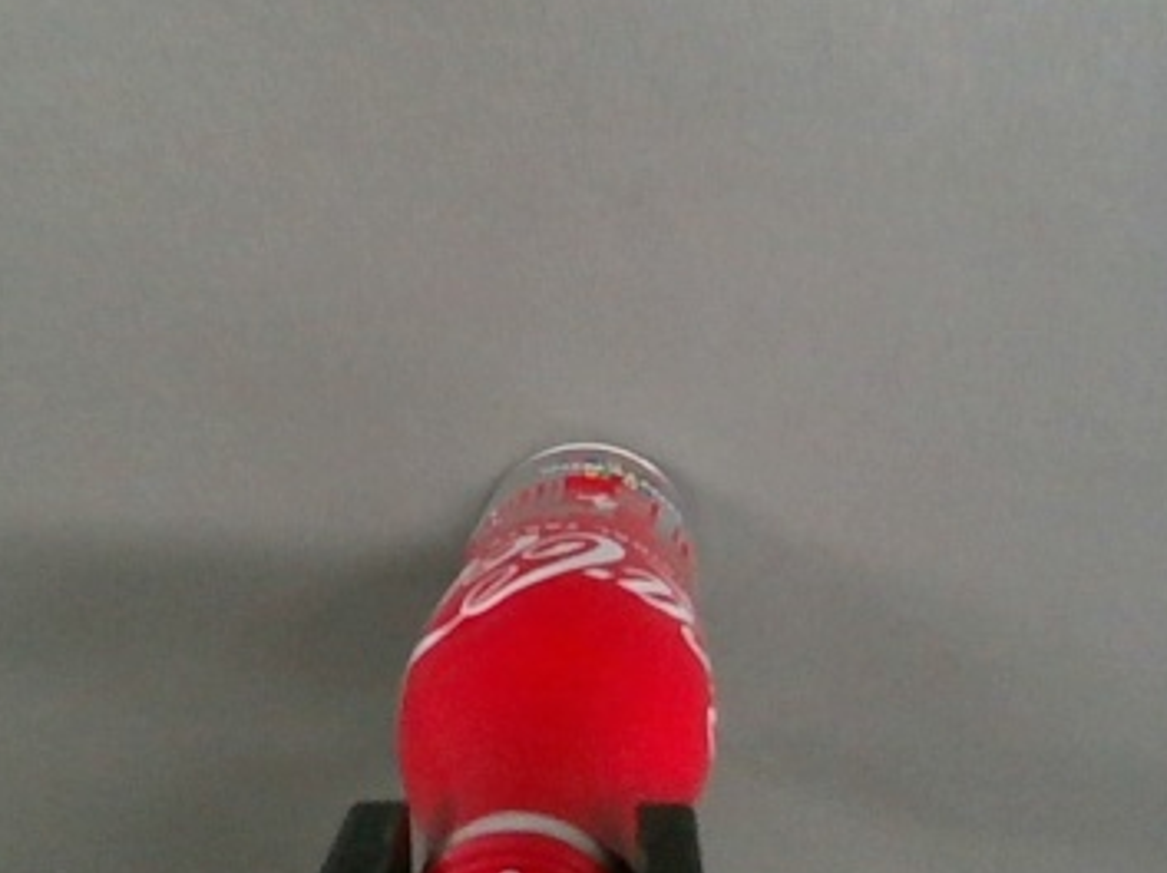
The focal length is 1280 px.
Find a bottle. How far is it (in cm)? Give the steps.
Pixel: (557, 702)
Edge pixels: (404, 784), (695, 796)
Size in the image = √((695 − 404)² + (796 − 784)²) = 291 px
True size ≈ 3.7 cm
Depth = focal length × true size / size in the image = 1280 × 3.7 / 291 = 16.3 cm
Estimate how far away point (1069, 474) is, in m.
0.30
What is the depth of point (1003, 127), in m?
0.29
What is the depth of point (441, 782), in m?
0.15
